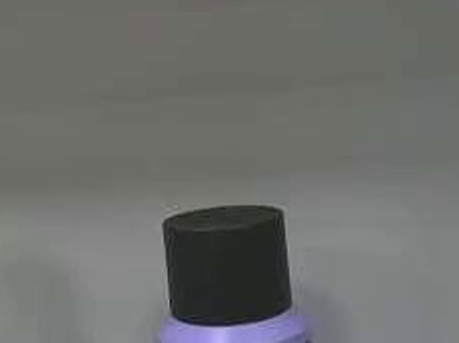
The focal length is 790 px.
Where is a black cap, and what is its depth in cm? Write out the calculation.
Location: (226, 250)
Edges: (169, 270), (286, 260)
Size in the image = √((286 - 169)² + (270 - 260)²) = 117 px
Real size ≈ 3.1 cm
Distance = focal length · real size / size in the image = 790 · 3.1 / 117 = 20.9 cm
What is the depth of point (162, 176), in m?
0.261
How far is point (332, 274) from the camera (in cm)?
25.9
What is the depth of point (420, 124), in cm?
24.4
